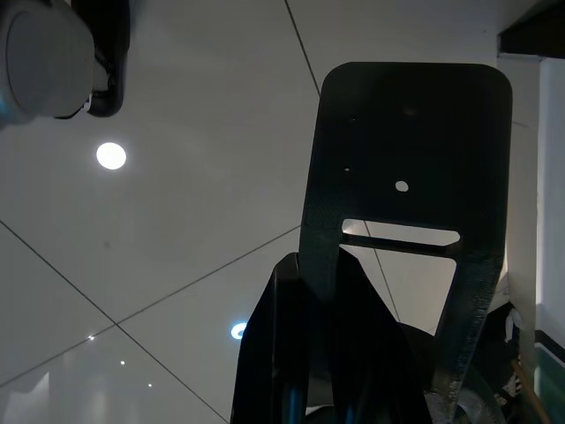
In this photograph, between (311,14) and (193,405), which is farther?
(193,405)

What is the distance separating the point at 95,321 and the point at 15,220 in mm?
279

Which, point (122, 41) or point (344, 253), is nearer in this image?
point (344, 253)

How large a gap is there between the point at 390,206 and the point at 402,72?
38 mm

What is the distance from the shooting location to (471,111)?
0.081m

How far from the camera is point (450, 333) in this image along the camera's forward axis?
0.085m

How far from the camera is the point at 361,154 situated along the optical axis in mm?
85

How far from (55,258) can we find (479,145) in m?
0.763

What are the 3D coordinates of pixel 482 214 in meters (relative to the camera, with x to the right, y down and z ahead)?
(0.044, 0.001, 0.078)

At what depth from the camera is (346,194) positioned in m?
0.084

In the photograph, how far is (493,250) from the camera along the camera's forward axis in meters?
0.078

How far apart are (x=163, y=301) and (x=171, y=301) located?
1.7 cm

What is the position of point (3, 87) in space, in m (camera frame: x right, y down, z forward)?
(-0.183, -0.078, 0.232)

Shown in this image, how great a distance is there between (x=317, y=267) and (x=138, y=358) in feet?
3.007

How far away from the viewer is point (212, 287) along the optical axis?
2.608 ft

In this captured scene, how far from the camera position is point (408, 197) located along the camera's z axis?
82mm

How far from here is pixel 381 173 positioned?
8.4 centimetres

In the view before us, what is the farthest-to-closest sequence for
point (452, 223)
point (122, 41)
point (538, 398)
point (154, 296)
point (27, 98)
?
point (538, 398) → point (154, 296) → point (122, 41) → point (27, 98) → point (452, 223)

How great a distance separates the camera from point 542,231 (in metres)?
0.809

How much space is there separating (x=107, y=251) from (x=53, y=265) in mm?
102

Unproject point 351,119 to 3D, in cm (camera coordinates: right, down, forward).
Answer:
(1.7, -2.2, 8.8)

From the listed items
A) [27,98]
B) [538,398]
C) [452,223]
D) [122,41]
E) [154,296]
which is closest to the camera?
[452,223]

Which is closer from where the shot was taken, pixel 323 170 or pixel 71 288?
pixel 323 170
